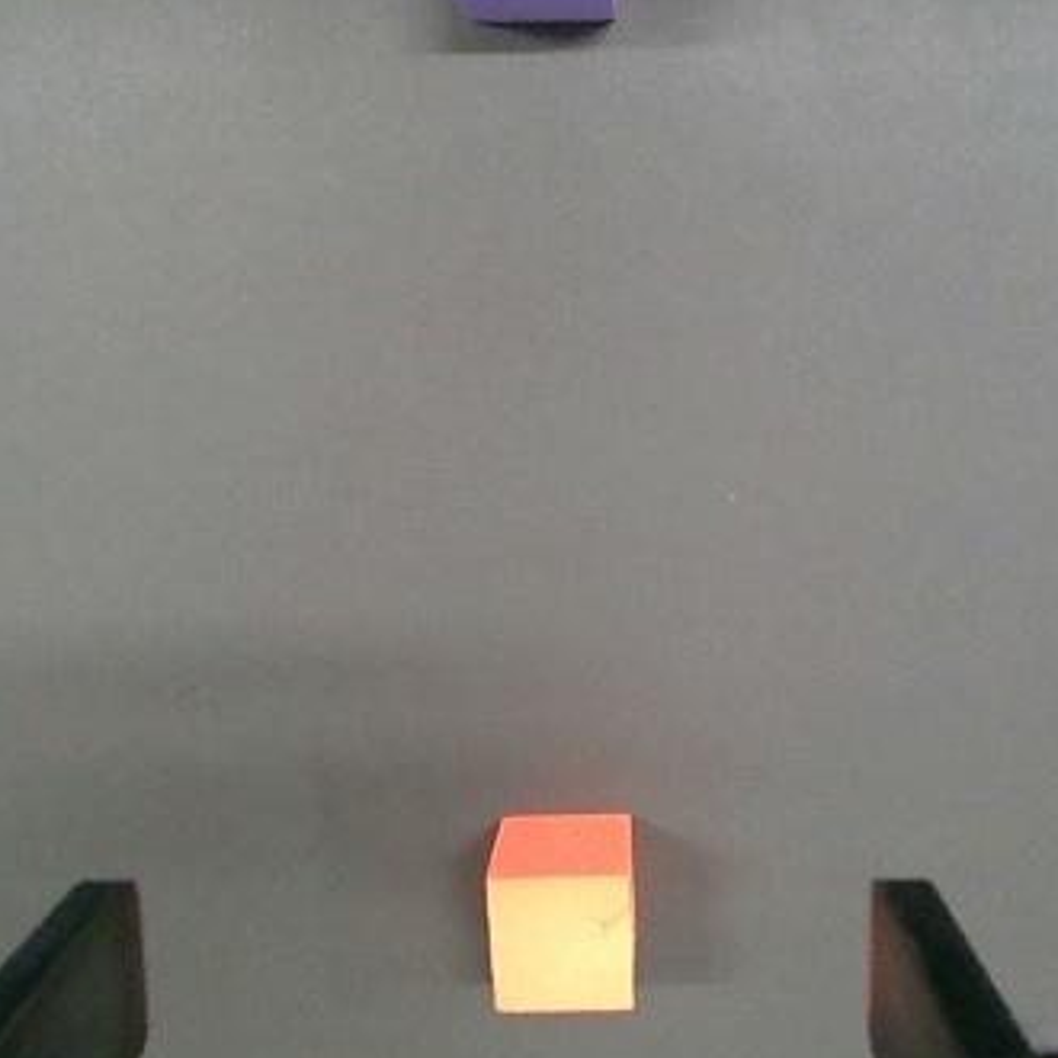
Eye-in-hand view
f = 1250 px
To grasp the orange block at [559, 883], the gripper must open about 6.2 centimetres.
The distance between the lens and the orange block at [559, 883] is 53.1 centimetres.
